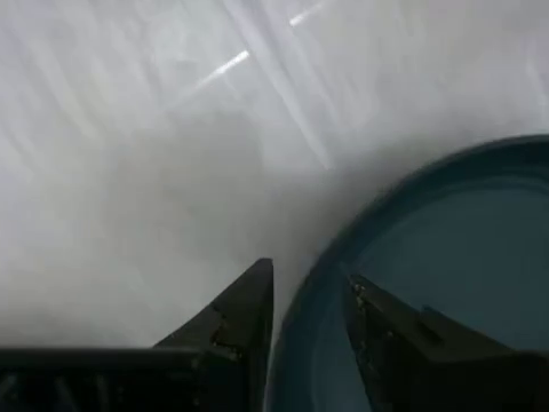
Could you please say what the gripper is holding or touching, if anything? The gripper's jaws are on either side of the rim of a dark teal, round dish, though it is not clear whether they are gripping it.
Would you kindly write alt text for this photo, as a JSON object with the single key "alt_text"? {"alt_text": "Blurry close-up of dark gripper jaws at the rim of a round, dark teal dish on a pale, shiny surface."}
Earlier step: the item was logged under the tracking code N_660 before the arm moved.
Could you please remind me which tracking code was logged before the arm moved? N_660
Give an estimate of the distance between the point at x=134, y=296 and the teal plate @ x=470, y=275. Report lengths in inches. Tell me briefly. ~5.7 inches
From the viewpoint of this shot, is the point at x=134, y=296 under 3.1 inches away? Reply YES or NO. NO
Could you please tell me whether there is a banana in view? No, there is no banana in view.
